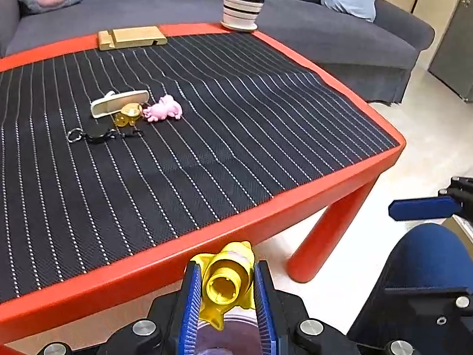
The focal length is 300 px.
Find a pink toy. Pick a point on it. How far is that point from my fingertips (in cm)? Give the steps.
Where the fingertips would meet: at (226, 276), depth ≈ 13.1 cm
Pink toy: at (166, 110), depth ≈ 33.3 cm
Forward = object depth - fingertip depth = 33.3 - 13.1 = 20.2 cm
Right of the fingertips ≈ -7.1 cm
Down from the fingertips ≈ -14.0 cm
Distance = √(forward² + right² + down²) = √(20.2² + (-7.1)² + (-14.0)²) = 25.6 cm
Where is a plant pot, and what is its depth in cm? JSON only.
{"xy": [243, 8], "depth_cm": 56.0}
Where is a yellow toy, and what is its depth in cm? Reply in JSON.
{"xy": [226, 283], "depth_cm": 12.3}
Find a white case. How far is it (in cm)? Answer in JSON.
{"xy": [118, 102], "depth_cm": 32.5}
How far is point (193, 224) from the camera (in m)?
0.249
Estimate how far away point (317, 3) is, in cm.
135.2
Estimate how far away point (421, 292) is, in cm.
11.9
